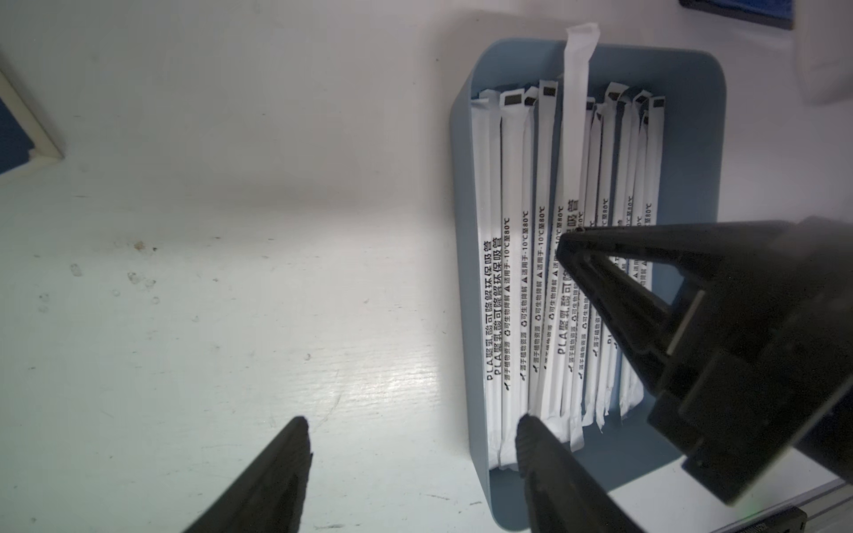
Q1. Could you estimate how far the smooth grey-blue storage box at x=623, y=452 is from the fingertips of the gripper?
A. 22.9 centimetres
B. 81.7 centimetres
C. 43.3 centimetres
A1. A

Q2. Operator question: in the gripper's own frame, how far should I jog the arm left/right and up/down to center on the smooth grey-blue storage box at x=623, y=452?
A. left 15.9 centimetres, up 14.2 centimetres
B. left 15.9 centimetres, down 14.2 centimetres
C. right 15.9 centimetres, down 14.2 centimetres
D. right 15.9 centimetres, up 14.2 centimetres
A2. C

